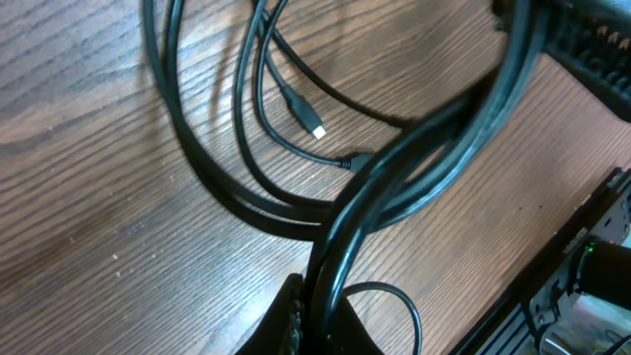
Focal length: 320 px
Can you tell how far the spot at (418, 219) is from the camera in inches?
approx. 11.0 in
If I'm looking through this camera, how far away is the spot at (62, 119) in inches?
approx. 6.3 in
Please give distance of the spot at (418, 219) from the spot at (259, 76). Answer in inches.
approx. 7.0 in
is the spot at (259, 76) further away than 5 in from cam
yep
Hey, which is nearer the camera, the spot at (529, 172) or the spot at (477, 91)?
the spot at (477, 91)
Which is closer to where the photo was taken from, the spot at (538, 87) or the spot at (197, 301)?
the spot at (197, 301)
